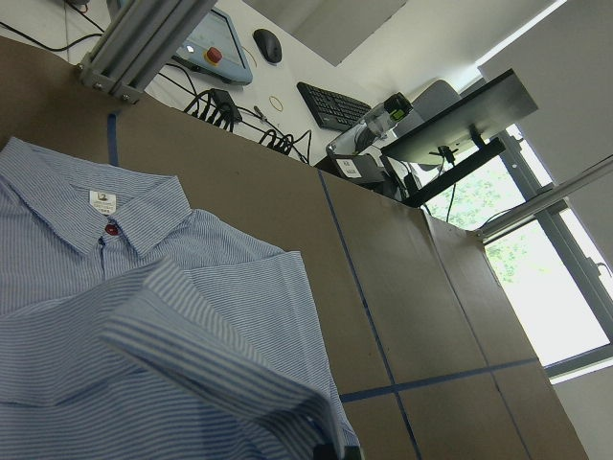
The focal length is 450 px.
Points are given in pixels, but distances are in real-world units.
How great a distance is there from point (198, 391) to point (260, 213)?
46.4cm

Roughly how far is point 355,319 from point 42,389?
437 mm

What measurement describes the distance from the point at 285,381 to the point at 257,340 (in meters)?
0.34

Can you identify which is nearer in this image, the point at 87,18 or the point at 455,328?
the point at 87,18

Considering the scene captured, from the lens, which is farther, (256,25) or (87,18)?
(256,25)

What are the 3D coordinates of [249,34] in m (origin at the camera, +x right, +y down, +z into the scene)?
(-0.150, -0.518, 1.161)

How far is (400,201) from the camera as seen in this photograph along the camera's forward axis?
4.073ft

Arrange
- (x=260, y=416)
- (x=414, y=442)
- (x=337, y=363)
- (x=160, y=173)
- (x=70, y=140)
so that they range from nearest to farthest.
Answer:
(x=260, y=416), (x=70, y=140), (x=160, y=173), (x=337, y=363), (x=414, y=442)

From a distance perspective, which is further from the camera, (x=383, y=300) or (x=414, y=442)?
(x=383, y=300)

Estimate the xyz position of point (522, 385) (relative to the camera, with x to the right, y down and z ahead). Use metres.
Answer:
(0.505, 0.359, 1.043)

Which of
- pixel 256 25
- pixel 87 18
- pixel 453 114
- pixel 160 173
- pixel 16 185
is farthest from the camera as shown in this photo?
pixel 256 25

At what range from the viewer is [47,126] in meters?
0.43

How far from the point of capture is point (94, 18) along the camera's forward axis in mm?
732

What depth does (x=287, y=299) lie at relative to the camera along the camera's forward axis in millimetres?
564

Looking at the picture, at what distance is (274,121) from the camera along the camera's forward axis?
1.02 metres

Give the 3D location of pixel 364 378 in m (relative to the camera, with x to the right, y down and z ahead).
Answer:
(0.078, 0.198, 0.608)

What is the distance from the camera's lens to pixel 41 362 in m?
0.32

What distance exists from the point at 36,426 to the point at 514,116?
1201mm

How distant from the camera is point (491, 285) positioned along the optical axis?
127.0 cm

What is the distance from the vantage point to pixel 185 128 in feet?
1.95

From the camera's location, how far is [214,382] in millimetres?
164

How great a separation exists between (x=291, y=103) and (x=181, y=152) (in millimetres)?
634

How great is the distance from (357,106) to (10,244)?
4.110 ft
